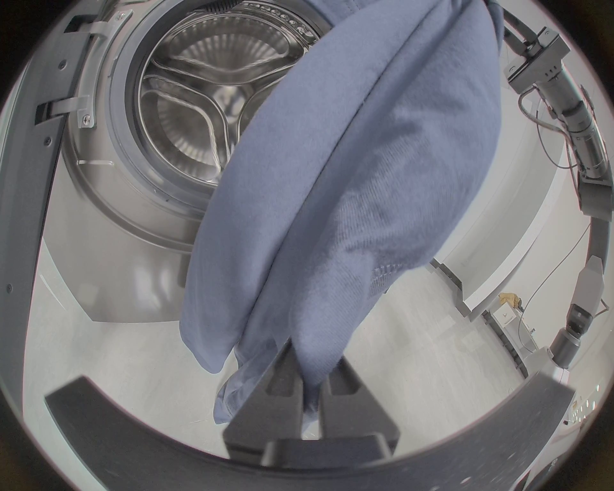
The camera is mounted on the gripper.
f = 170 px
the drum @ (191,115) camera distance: 28.8 centimetres
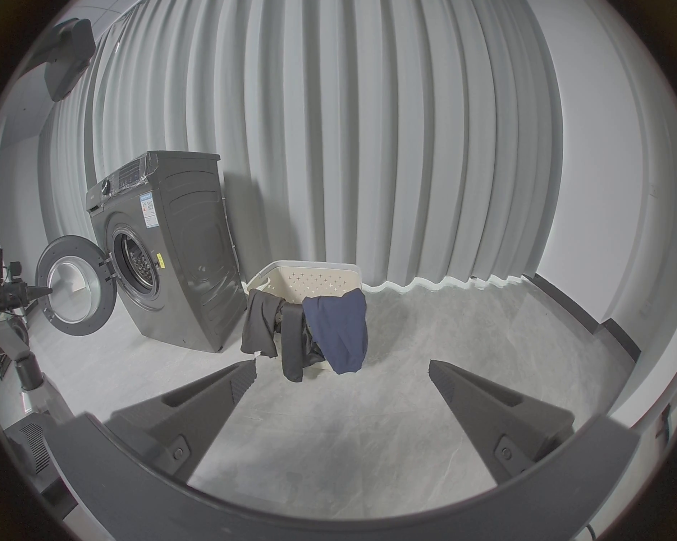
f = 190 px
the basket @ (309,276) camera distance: 78.1 centimetres
